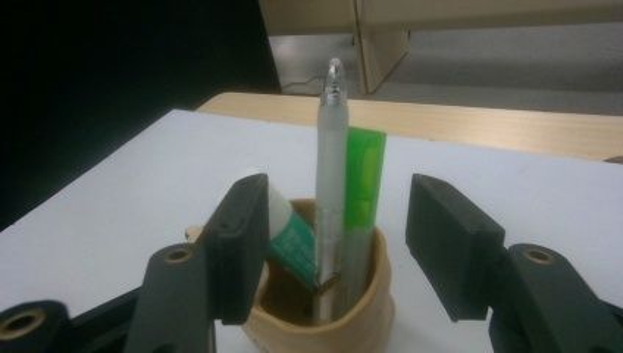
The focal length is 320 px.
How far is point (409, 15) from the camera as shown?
1386 millimetres

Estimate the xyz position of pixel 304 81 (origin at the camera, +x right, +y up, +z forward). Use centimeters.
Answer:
(-3.8, 60.1, 202.5)

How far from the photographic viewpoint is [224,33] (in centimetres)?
106.7

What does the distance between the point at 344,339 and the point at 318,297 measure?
0.02m

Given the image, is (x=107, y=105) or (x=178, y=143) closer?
(x=178, y=143)

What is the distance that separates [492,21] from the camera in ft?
4.23

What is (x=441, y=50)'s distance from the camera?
79.04 inches

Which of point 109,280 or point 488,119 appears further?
point 488,119

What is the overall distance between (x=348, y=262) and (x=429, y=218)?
2.34 inches

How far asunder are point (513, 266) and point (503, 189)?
206 mm

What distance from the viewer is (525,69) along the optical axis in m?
1.63

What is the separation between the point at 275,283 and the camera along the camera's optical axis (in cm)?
16.4

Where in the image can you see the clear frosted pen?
[329,183]

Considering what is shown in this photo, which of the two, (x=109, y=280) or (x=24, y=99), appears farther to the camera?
(x=24, y=99)

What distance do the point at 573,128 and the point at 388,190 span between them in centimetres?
19.7

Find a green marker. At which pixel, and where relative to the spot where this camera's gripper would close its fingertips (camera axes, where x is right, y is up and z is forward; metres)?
(363,183), offset (0.012, 0.004, 0.016)

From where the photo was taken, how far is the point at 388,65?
1.83m

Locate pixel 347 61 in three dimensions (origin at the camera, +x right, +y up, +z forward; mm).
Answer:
(244, 770, 2127)

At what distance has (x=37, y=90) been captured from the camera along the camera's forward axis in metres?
0.67
